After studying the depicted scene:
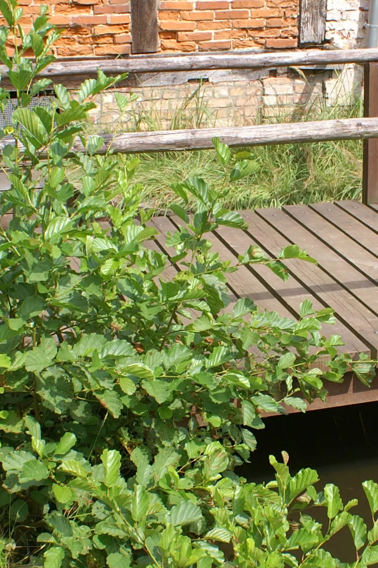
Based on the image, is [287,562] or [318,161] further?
[318,161]

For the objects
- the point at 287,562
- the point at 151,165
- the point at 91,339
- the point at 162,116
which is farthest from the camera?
the point at 162,116

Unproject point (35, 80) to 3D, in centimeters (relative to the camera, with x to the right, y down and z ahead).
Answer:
(-50, -66, 311)

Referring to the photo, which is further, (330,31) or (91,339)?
(330,31)

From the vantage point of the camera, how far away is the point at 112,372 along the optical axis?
2.50m

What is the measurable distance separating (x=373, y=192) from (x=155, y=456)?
2.94m

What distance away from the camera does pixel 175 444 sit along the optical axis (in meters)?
2.71

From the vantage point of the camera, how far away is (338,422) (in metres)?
4.53

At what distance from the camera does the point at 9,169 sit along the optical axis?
9.13 feet

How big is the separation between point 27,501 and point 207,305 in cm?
80

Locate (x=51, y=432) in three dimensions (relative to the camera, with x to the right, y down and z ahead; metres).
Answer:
(-0.40, 0.43, 2.79)

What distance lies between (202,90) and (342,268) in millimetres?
3155

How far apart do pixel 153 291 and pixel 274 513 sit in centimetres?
81

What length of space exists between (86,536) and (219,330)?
2.31ft

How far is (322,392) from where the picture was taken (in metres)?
3.08

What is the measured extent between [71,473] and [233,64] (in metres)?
2.99

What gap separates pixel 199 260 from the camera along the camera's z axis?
9.21 ft

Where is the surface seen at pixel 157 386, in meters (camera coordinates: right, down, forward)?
(-0.08, 0.27, 2.48)

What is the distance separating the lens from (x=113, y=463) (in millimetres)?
2210

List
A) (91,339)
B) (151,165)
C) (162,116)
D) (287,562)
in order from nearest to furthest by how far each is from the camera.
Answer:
1. (287,562)
2. (91,339)
3. (151,165)
4. (162,116)

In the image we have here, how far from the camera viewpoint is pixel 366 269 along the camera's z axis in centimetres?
420

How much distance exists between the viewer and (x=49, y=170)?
2619 mm

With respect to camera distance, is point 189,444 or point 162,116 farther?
point 162,116
